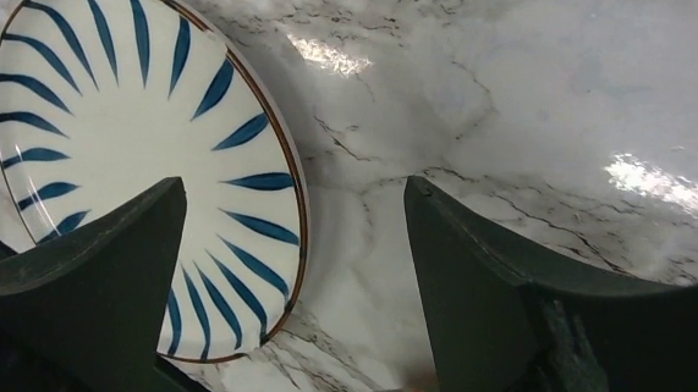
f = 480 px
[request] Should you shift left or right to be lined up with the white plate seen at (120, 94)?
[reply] From what I can see, left.
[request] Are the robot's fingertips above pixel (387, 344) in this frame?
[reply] Yes.
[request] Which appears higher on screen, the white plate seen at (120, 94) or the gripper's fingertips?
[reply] In the image, the white plate seen at (120, 94) appears higher than the gripper's fingertips.
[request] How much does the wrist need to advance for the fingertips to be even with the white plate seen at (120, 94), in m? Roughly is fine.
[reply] I'd say 0.08 m.
